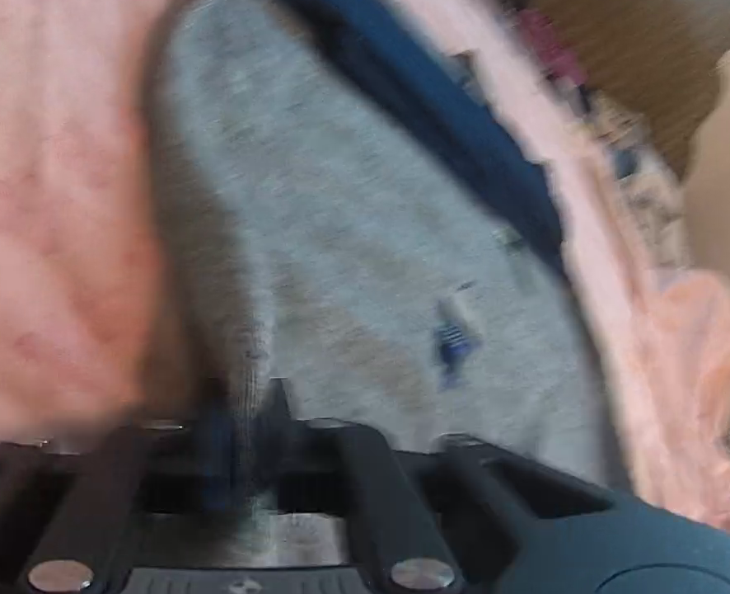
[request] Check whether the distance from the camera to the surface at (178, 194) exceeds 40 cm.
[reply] no
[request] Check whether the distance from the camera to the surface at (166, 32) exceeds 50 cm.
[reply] no
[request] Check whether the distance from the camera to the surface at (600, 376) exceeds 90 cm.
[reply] no
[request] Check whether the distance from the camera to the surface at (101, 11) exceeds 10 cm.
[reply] yes
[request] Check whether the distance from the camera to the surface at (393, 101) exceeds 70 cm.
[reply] no
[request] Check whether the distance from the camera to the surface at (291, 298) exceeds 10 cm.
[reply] yes
